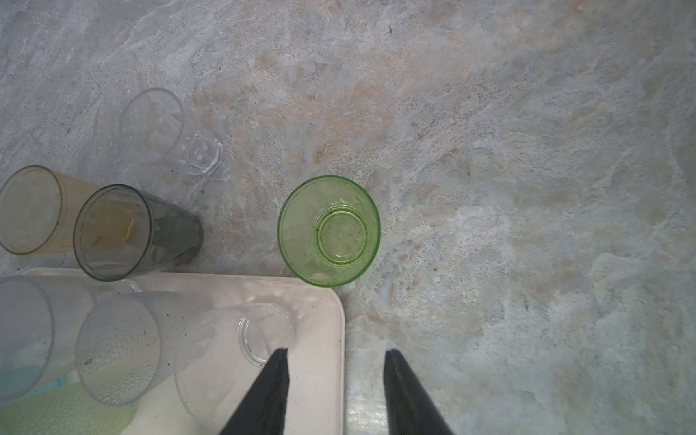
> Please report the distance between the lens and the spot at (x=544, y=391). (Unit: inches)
That's 9.0 in.
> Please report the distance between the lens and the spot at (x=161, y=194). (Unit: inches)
That's 11.6 in.
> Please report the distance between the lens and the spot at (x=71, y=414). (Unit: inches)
That's 8.1 in.
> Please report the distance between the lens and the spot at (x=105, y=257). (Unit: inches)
That's 8.9 in.
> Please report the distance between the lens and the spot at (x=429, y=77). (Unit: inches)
That's 10.7 in.
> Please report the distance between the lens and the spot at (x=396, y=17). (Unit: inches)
That's 11.2 in.
